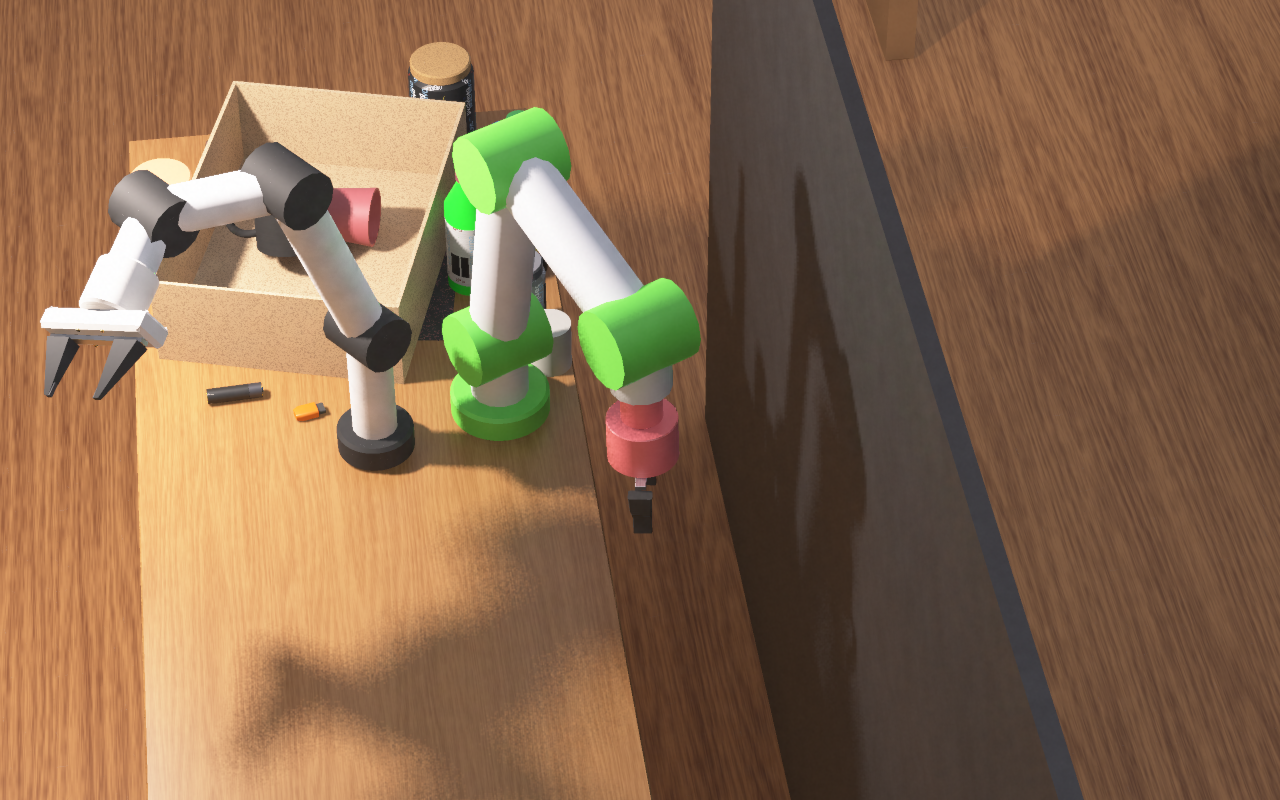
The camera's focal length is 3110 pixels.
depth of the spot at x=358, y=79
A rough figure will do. 5.2 meters
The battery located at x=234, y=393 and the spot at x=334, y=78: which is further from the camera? The spot at x=334, y=78
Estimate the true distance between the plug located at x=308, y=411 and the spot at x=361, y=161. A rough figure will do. 0.5 meters
